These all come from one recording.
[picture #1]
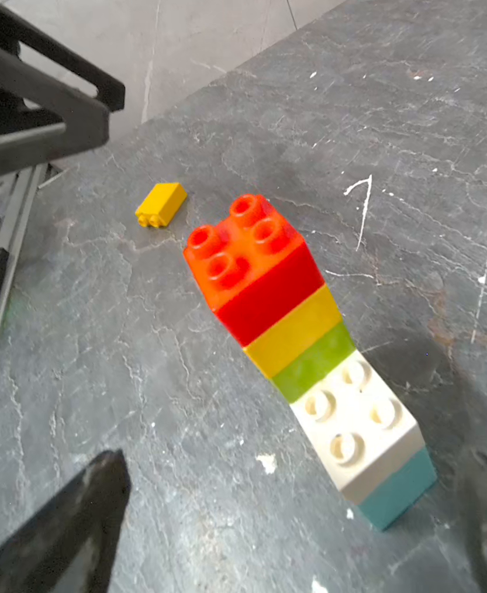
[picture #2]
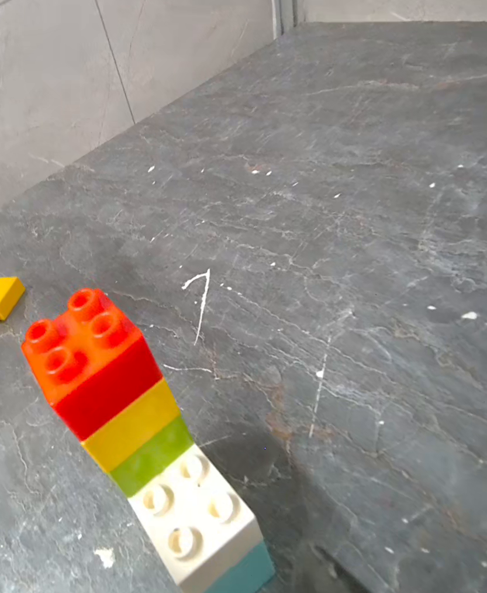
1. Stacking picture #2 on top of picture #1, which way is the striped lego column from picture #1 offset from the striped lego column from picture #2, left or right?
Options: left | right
right
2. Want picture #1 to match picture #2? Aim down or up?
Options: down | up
up
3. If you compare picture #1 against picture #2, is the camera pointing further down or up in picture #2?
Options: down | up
up
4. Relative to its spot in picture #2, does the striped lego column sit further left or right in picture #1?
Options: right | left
right
